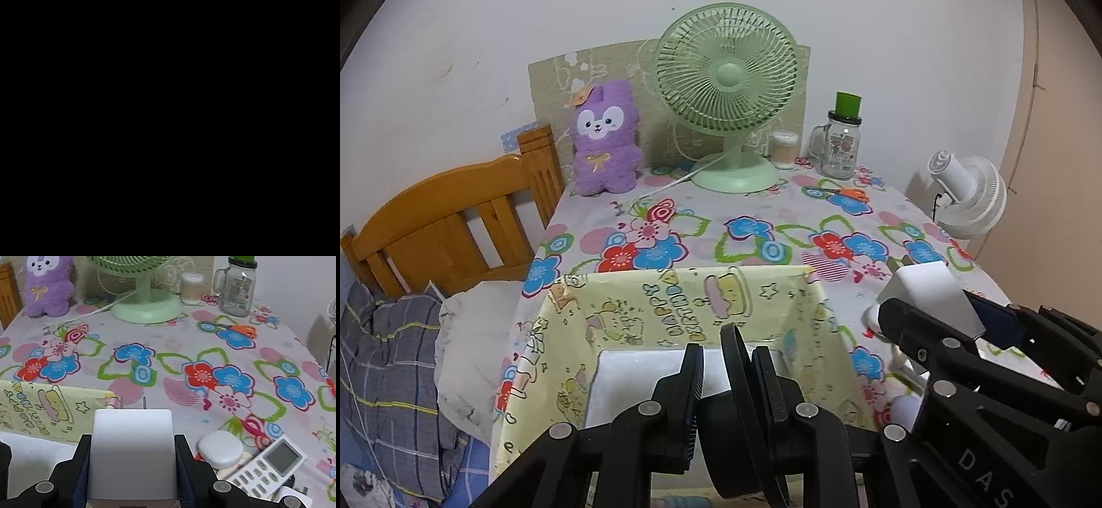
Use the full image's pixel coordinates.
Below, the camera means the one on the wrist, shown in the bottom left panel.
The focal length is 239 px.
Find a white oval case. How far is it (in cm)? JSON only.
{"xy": [220, 447], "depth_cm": 24.5}
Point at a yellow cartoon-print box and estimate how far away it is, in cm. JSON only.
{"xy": [26, 413], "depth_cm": 24.7}
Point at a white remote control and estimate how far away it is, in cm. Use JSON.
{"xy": [266, 467], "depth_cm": 21.0}
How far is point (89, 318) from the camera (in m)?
0.536
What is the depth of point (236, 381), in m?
0.357
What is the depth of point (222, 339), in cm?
45.3
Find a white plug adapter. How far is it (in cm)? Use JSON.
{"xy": [133, 459], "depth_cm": 9.9}
